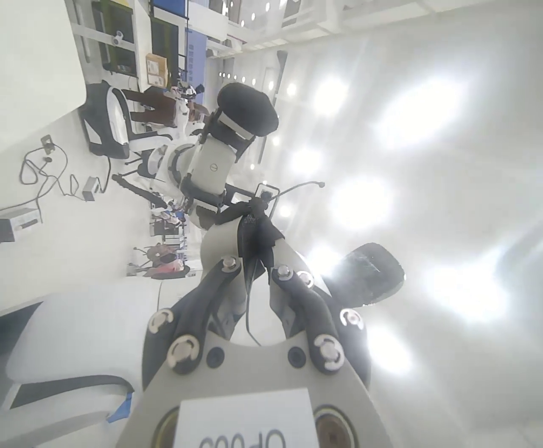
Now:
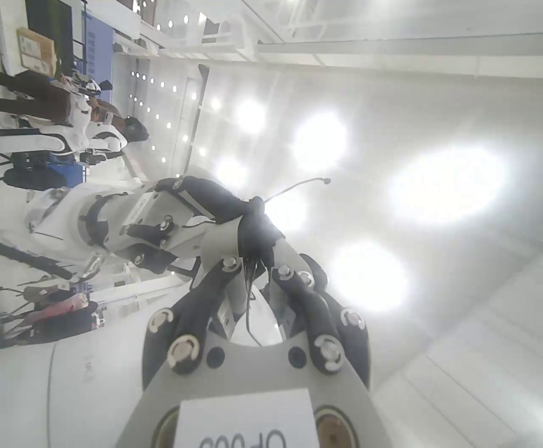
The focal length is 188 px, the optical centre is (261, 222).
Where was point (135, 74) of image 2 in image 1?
[222, 74]
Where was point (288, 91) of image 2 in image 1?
[377, 59]
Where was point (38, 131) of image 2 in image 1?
[156, 133]
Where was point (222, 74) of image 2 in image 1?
[300, 55]
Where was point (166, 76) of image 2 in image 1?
[247, 70]
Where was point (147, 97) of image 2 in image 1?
hidden
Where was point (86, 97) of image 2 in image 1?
[186, 101]
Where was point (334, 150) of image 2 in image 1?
[438, 125]
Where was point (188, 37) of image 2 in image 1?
[269, 25]
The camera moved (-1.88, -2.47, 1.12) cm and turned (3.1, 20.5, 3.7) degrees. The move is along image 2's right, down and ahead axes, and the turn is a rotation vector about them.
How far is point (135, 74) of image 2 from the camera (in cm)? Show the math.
Match in image 1: (222, 74)
Lens distortion: small
With the camera's turn undone = (222, 74) rotated by (-3.1, -20.5, -3.7) degrees = (135, 73)
Disparity in y = 73 − 74 = -1 px, too small to triangulate
Depth ≈ 592.0 cm
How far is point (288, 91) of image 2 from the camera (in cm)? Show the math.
Match in image 1: (377, 59)
Lens distortion: small
With the camera's turn undone = (377, 59) rotated by (-3.1, -20.5, -3.7) degrees = (287, 90)
Disparity in x = 287 − 288 = -1 px, too small to triangulate
Depth ≈ 441.3 cm
